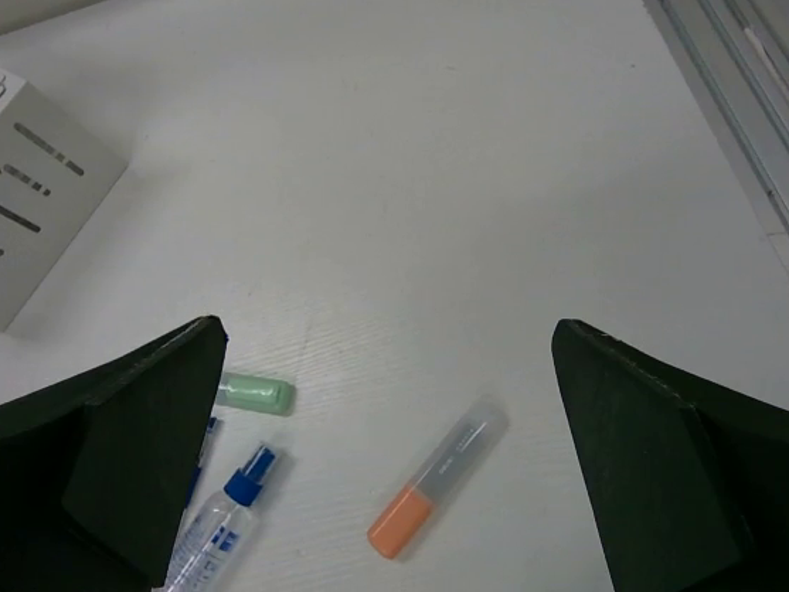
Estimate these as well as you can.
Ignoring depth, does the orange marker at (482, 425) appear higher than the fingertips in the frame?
No.
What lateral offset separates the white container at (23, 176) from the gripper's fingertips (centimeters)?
29.4 cm to the left.
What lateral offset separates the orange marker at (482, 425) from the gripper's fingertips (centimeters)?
6.6 cm to the right.
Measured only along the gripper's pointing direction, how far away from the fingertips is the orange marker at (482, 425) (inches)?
Estimated 3.1 in.
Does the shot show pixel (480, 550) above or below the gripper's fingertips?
In the shot, pixel (480, 550) is below the gripper's fingertips.
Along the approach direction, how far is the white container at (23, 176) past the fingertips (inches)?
10.1 in more.
